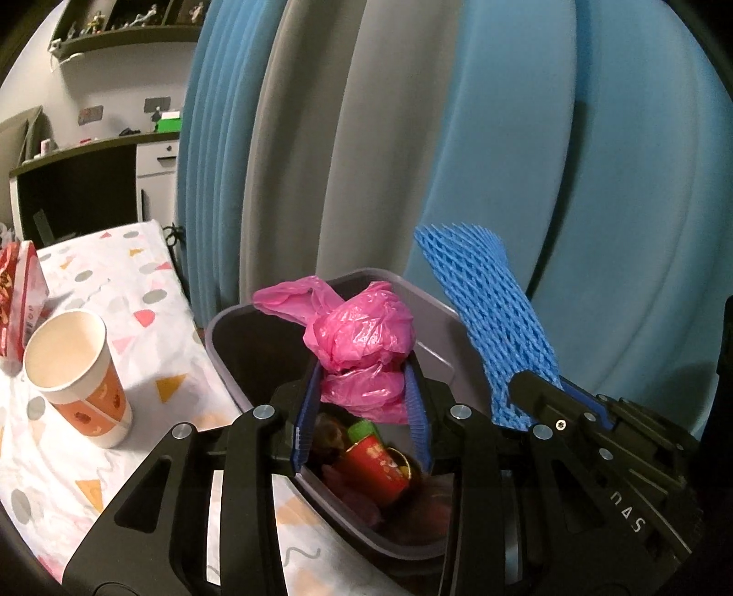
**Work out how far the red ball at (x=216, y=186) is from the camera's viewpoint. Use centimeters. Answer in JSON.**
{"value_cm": null}

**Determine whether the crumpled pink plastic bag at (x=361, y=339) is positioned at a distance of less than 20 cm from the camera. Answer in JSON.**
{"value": true}

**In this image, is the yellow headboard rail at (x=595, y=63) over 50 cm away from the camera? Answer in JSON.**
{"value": null}

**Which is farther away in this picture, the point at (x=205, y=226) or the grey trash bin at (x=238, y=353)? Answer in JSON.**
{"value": "point at (x=205, y=226)"}

